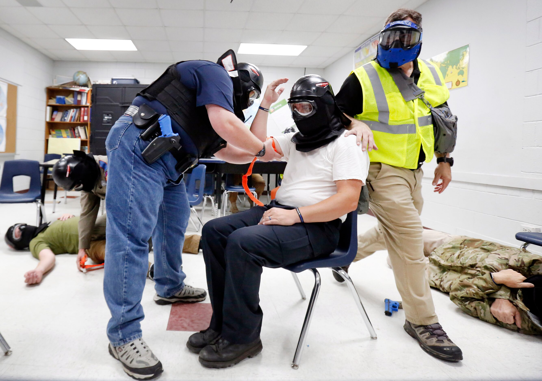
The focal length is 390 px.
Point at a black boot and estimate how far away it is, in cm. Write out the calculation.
Position in the image: (227, 353)
Endpoints: (199, 358), (261, 347)
Apparent size = sqrt((261 - 199)^2 + (358 - 347)^2) = 63 px
Physical size: about 24.8 cm
Depth = focal length * physical size / apparent size = 390 * 24.8 / 63 = 153.5 cm
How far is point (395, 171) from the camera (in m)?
1.81
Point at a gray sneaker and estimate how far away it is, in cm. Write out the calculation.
Position in the image: (434, 341)
Endpoints: (405, 322), (462, 358)
Apparent size = sqrt((462 - 405)^2 + (358 - 322)^2) = 67 px
Physical size: about 29.9 cm
Depth = focal length * physical size / apparent size = 390 * 29.9 / 67 = 174.0 cm
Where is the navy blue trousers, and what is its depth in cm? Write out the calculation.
Position in the image: (248, 260)
Endpoints: (209, 326), (337, 219)
Apparent size = sqrt((337 - 209)^2 + (326 - 219)^2) = 167 px
Physical size: about 65.7 cm
Depth = focal length * physical size / apparent size = 390 * 65.7 / 167 = 153.4 cm
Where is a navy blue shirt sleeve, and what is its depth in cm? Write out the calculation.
Position in the image: (208, 83)
Endpoints: (181, 62), (233, 103)
Apparent size = sqrt((233 - 181)^2 + (103 - 62)^2) = 66 px
Physical size: about 25.9 cm
Depth = focal length * physical size / apparent size = 390 * 25.9 / 66 = 153.0 cm
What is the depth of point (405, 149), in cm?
180.1
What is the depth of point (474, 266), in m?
2.20
